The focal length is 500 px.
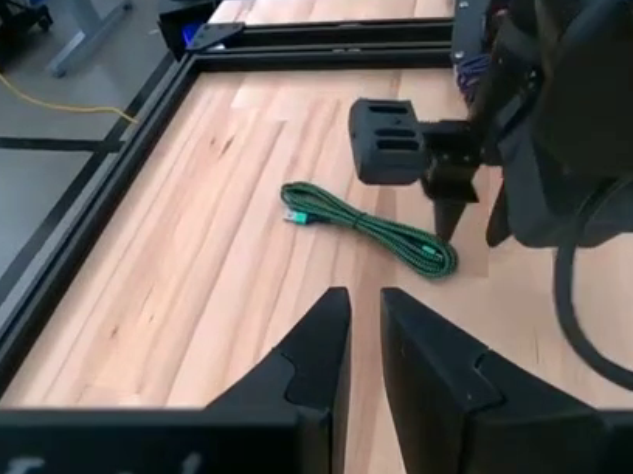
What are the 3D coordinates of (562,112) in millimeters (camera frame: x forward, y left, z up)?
(156, -78, 39)

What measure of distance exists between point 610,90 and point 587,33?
2.0cm

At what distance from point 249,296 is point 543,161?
245mm

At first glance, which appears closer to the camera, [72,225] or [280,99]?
[72,225]

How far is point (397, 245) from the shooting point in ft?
1.277

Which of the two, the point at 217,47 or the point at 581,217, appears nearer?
the point at 581,217

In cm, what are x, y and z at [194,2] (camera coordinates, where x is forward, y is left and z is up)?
(114.4, 28.1, 54.1)

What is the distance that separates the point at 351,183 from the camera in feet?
1.491

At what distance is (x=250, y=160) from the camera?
0.498m

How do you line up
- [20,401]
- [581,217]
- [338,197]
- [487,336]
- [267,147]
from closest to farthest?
[581,217] < [487,336] < [20,401] < [338,197] < [267,147]

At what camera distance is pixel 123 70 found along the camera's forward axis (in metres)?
2.532

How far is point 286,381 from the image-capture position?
0.066 m

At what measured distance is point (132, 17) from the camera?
291.3 centimetres

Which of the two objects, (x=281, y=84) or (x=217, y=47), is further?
(x=217, y=47)

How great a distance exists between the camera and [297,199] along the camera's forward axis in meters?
0.439

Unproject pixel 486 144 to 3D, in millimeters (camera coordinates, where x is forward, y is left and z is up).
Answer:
(268, -91, 50)

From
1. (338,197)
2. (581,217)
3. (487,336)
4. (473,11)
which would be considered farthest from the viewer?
(473,11)

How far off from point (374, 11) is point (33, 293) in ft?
1.640

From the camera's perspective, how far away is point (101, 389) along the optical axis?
365 mm

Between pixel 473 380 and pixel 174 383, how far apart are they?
12.93 inches

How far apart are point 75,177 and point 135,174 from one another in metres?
1.718

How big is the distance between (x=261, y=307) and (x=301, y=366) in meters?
0.320

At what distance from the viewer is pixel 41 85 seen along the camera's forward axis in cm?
256.6
